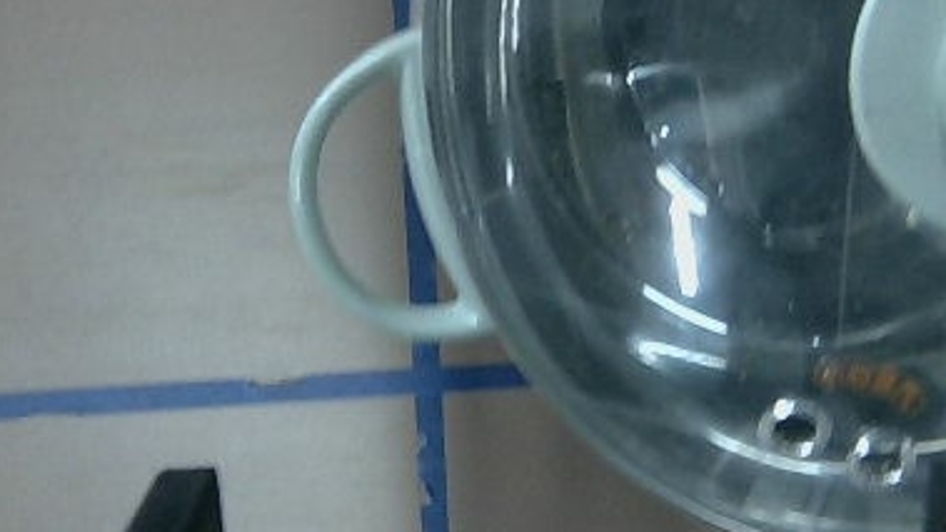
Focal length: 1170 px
**In the direction the gripper is pointing, how far off is the pot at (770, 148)? [centimetres]**
Roughly 20.9 cm.

**Hey, is the hand aimed at the pot to within about 3 cm? Yes or no?**
No.

